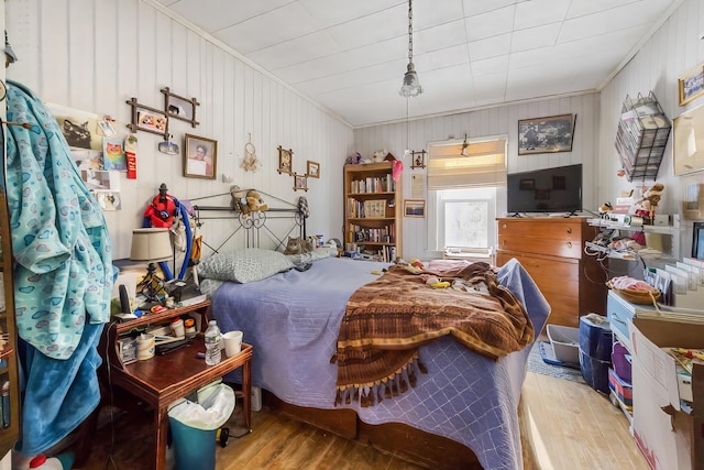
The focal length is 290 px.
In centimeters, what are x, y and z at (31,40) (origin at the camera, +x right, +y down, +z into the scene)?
(-160, -97, 145)

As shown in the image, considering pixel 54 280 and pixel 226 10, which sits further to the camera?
pixel 226 10

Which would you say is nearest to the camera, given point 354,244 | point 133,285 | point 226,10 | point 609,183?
point 133,285

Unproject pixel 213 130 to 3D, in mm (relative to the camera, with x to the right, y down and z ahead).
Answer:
(-1145, -866, 2402)

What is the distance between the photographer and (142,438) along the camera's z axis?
1647mm

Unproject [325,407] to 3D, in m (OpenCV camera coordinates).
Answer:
(-0.15, 0.95, 1.59)

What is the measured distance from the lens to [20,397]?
1003mm

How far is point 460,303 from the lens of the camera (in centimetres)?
147

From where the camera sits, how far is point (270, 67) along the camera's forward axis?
283 centimetres

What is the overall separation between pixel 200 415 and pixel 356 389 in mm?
730

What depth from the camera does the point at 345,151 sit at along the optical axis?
14.5ft

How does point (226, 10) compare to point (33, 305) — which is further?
point (226, 10)

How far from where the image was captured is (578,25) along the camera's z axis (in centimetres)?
217

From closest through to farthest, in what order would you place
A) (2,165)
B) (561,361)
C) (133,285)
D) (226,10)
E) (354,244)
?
(2,165) < (133,285) < (226,10) < (561,361) < (354,244)

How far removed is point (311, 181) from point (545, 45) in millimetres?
2618

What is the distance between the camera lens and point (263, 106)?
289 centimetres

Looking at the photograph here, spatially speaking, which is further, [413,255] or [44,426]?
[413,255]

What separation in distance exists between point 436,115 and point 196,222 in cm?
334

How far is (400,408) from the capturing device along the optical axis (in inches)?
54.7

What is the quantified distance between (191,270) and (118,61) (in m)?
1.40

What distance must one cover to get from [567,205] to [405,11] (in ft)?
8.53

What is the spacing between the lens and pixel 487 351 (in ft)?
4.02

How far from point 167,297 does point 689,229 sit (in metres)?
3.23
